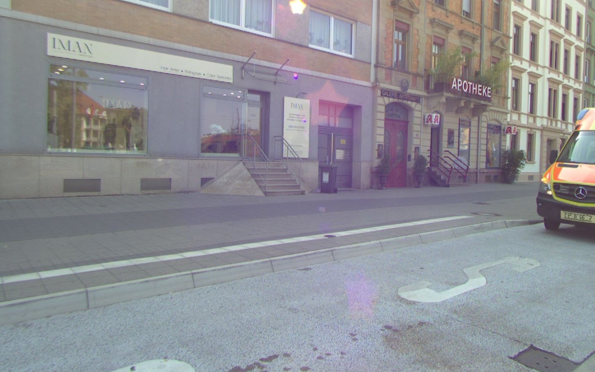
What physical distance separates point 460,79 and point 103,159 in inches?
666

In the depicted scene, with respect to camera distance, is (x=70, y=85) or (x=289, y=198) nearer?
(x=289, y=198)

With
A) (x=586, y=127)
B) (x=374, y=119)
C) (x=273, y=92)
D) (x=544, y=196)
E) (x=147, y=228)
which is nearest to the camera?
(x=147, y=228)

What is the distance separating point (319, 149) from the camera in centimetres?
1753

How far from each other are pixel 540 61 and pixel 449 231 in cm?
2752

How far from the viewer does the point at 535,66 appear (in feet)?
93.6

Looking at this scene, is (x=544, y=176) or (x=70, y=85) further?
(x=70, y=85)

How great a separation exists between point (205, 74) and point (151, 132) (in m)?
2.53

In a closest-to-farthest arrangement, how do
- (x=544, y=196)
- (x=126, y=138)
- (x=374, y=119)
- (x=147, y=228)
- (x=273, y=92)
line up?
(x=147, y=228) < (x=544, y=196) < (x=126, y=138) < (x=273, y=92) < (x=374, y=119)

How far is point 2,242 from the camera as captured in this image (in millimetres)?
6146

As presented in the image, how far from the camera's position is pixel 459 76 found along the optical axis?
22.7m

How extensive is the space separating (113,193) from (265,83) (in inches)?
248

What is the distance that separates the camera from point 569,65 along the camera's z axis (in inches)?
1293

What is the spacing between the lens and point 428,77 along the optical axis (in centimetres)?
2084

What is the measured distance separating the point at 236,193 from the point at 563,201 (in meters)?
8.79

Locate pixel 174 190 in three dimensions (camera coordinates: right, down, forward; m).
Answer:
(-3.84, 0.11, 13.20)

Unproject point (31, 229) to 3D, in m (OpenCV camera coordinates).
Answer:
(-4.31, 0.68, 6.98)

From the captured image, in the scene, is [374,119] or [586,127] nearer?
[586,127]

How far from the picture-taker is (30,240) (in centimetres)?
625

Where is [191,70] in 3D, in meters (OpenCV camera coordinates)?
(-3.37, -3.55, 13.28)

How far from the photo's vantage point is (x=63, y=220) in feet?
25.5

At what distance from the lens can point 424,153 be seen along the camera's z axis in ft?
68.8

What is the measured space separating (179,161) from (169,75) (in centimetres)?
258
